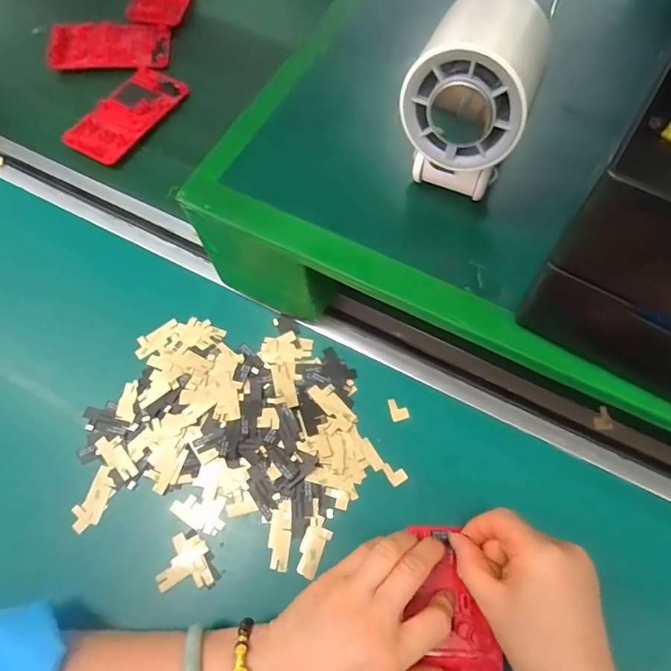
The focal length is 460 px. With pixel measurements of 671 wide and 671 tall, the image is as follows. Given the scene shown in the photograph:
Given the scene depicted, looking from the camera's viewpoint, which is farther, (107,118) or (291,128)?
(107,118)

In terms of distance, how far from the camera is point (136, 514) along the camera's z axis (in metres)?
0.327

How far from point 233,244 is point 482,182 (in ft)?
0.574

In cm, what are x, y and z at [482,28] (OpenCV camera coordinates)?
(7.2, -14.8, 24.0)

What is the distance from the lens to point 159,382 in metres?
0.364

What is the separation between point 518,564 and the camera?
247 mm

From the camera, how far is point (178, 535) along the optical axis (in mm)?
318

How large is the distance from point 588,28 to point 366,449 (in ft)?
1.167

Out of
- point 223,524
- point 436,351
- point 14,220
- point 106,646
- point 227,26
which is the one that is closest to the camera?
point 106,646

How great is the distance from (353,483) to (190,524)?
0.120 metres

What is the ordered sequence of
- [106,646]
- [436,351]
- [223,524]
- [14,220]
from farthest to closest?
[14,220], [436,351], [223,524], [106,646]

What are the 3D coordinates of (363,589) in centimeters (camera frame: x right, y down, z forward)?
(1.6, 15.0, 25.6)

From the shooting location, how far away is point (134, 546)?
0.318 meters

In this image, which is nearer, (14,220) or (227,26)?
(227,26)

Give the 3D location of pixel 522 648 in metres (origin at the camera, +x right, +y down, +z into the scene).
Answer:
(0.103, 0.173, 0.233)

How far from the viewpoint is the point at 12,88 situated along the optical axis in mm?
495

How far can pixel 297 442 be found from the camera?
1.105ft

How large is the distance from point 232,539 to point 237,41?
0.514m

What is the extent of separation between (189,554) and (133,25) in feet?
1.747

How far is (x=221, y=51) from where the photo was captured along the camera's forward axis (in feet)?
1.759

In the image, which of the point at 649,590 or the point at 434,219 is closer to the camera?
the point at 434,219

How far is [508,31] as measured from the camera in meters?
0.243

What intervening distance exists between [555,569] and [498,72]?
0.248 metres
